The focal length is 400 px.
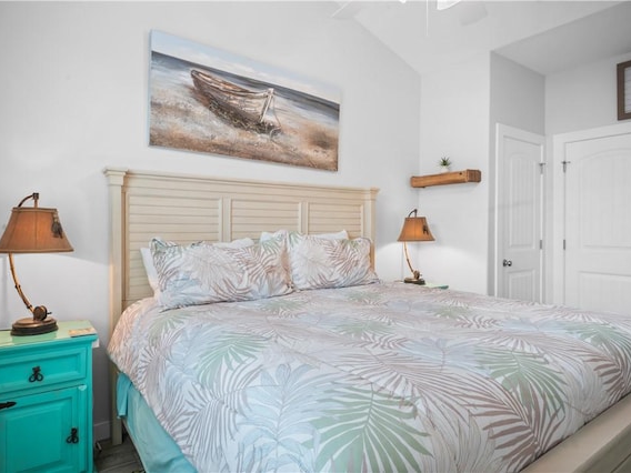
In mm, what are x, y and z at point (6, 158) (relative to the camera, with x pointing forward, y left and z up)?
(1990, 1582, 400)

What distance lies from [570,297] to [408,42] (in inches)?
111

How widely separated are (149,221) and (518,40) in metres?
3.16

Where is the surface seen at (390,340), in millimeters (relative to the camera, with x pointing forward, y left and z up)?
(1349, -254, -353)

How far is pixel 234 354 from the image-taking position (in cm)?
121

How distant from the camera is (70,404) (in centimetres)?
178

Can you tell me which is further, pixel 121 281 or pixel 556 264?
pixel 556 264

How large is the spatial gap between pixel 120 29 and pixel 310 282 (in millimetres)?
1891

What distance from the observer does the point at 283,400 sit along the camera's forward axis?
0.93 meters

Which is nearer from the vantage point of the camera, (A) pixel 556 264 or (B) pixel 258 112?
(B) pixel 258 112

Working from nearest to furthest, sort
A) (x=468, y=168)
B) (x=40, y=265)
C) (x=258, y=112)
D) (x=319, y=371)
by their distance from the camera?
(x=319, y=371) < (x=40, y=265) < (x=258, y=112) < (x=468, y=168)

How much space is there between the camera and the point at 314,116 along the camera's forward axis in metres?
3.18

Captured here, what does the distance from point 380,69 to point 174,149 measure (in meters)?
2.12

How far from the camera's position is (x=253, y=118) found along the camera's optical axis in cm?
285

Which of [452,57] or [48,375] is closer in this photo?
[48,375]

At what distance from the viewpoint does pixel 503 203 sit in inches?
140

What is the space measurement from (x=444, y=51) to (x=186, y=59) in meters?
2.31

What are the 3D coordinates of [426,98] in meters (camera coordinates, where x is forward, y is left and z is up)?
(3.94, -1.09, 1.37)

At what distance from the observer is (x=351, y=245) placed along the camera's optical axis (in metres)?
2.78

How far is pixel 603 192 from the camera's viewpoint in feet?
11.8

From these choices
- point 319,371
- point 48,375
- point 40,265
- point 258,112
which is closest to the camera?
point 319,371

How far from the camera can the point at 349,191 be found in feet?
11.0

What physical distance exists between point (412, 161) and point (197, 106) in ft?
7.27
